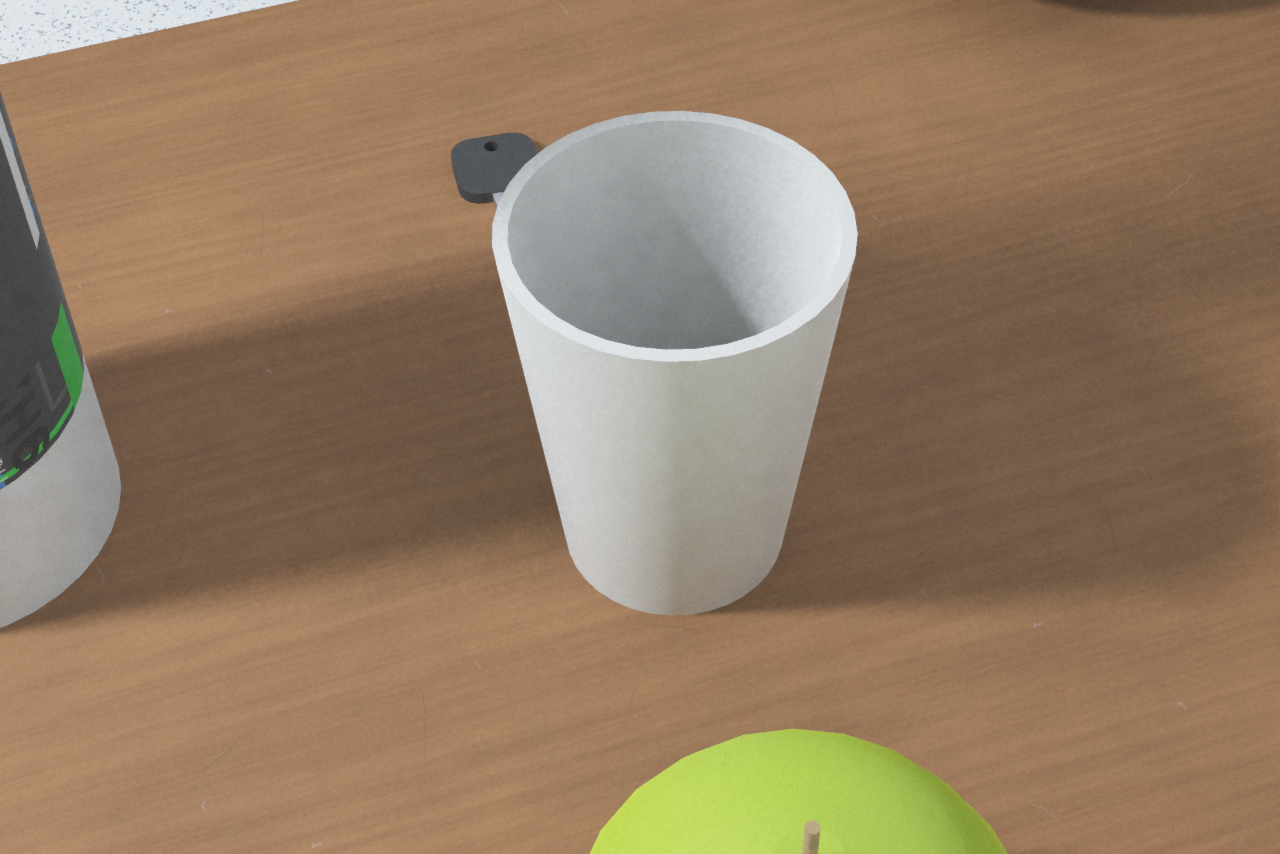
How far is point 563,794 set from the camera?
41.8 centimetres

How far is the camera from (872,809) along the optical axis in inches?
12.96

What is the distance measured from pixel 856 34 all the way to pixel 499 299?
0.473ft

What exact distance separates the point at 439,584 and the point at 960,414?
0.430 ft

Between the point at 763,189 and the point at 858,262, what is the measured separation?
0.347 feet

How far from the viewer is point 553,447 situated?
417 mm

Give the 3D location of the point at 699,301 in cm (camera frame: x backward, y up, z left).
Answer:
(-44.6, 2.8, -1.3)

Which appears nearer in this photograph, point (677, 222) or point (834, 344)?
point (677, 222)

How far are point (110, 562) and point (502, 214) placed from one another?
0.133 metres

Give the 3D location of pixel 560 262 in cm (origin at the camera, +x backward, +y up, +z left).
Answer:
(-42.5, 3.4, 1.7)

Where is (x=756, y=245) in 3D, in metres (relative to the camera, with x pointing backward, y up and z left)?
(-0.429, 0.038, -0.025)

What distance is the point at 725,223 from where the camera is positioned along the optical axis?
0.430m

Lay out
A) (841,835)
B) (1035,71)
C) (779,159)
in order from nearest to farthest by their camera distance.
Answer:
1. (841,835)
2. (779,159)
3. (1035,71)

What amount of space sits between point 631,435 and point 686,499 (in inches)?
0.94

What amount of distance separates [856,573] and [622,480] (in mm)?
74

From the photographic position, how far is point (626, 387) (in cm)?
38.0

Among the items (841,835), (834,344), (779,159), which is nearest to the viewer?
(841,835)

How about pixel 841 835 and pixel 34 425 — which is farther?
pixel 34 425

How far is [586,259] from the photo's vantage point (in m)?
0.431

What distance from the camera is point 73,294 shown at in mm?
516

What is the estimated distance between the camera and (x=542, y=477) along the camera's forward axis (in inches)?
18.67

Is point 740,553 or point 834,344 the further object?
point 834,344

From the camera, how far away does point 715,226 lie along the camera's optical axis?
43.2 centimetres
